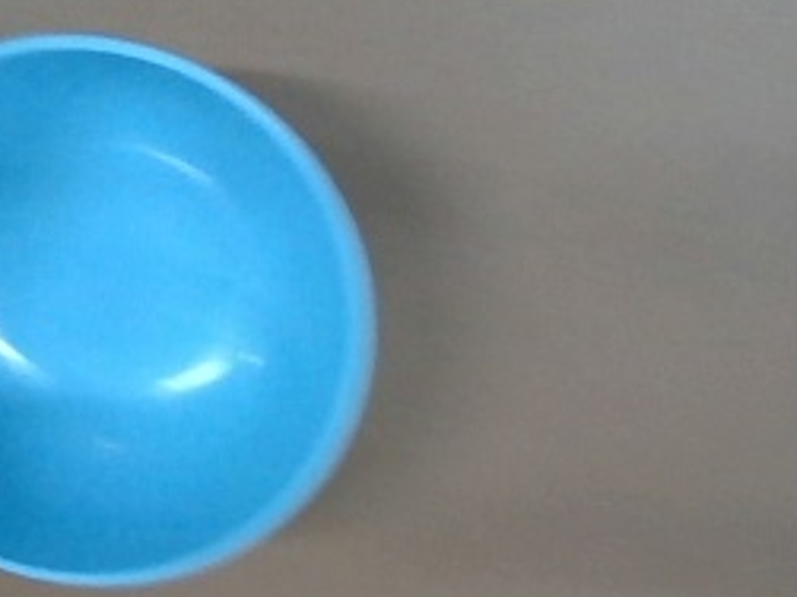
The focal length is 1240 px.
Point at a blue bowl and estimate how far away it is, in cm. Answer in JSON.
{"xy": [87, 277], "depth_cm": 33.2}
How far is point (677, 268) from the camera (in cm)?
34.7
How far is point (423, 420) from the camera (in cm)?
36.0
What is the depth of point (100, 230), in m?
0.33
